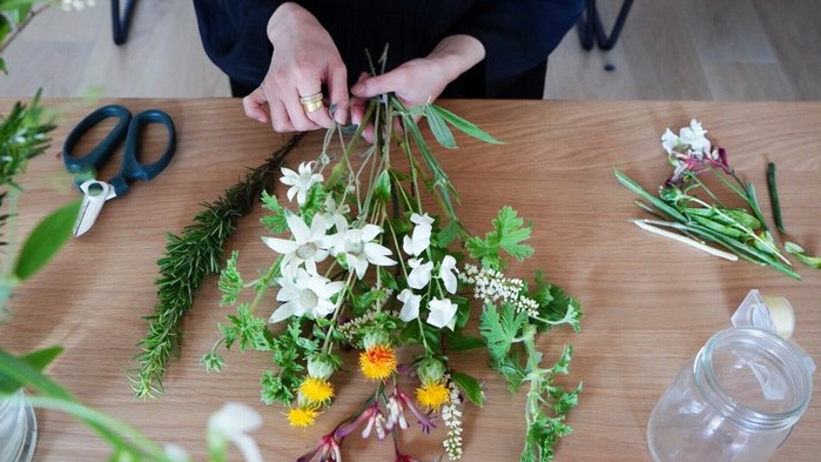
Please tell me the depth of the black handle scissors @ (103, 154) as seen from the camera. About 127.4 centimeters.
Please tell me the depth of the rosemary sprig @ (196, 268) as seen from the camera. About 118.1 centimeters.
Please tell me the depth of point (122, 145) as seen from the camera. About 129.7 centimeters.
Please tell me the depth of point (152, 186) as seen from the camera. About 127.3 centimeters.
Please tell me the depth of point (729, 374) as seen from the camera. About 108.3 centimeters.
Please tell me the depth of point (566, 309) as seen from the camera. About 115.1 centimeters.
